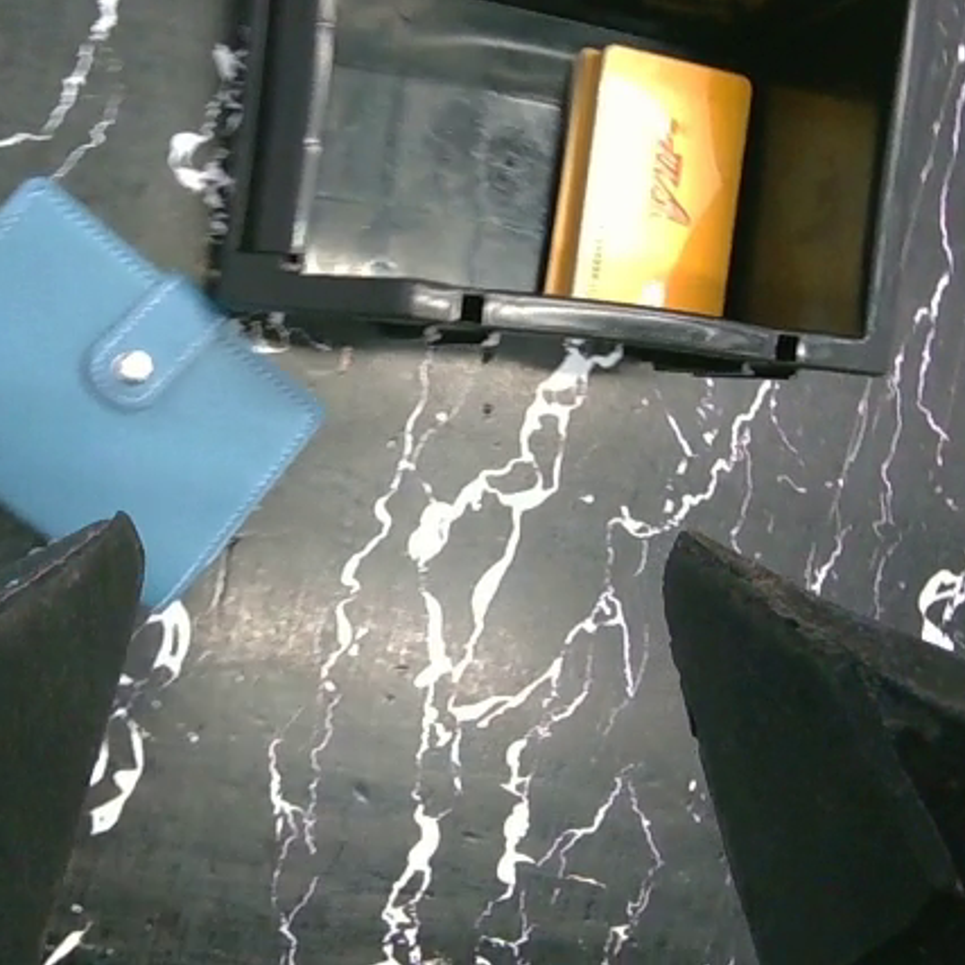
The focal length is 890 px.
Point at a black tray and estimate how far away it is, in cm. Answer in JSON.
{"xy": [416, 39], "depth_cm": 27.9}
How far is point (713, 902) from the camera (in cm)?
33.6
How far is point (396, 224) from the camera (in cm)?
28.3
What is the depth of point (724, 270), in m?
0.296
